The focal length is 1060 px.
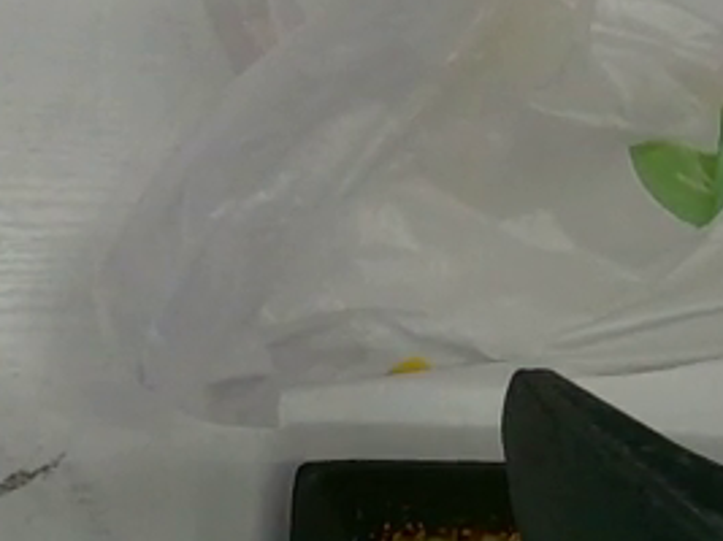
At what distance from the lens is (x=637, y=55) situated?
27.3cm

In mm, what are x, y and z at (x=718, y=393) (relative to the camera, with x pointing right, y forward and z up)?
(121, 376, -42)

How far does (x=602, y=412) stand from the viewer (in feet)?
0.413

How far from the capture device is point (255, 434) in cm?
31.4

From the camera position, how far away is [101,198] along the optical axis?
303 mm

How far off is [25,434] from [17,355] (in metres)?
0.022

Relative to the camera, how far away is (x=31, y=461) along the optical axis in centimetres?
29.0

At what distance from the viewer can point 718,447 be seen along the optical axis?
1.225 ft

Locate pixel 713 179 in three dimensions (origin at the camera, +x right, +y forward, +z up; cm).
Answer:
(8.8, 27.7, 2.3)

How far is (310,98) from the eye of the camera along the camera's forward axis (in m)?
0.173

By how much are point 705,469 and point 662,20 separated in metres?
0.193

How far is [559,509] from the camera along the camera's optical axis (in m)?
0.129

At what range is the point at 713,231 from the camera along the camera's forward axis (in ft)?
0.914

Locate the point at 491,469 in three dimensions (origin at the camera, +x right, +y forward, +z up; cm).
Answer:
(3.7, 31.7, -5.9)
